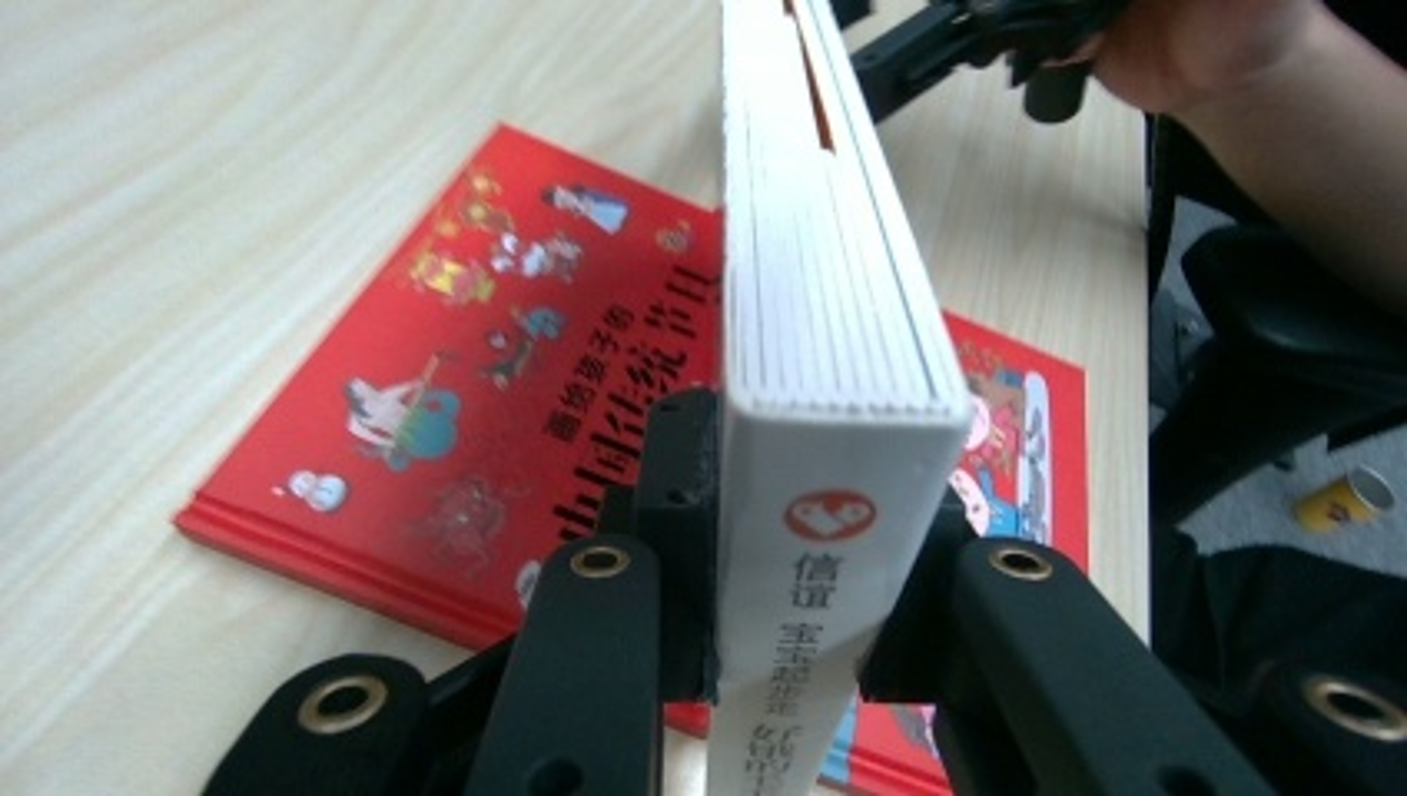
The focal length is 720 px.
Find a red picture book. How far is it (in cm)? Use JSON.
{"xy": [433, 456], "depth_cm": 19.6}
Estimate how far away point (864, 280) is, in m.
0.06
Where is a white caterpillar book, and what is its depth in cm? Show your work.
Position in the image: (847, 402)
Endpoints: (726, 397), (968, 402)
Span in pixels = sqrt((968 - 726)^2 + (402 - 397)^2) = 242 px
Real span ≈ 1.8 cm
Distance = focal length * real span / span in pixels = 720 * 1.8 / 242 = 5.4 cm
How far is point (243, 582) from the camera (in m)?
0.18
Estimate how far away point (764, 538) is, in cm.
6.3
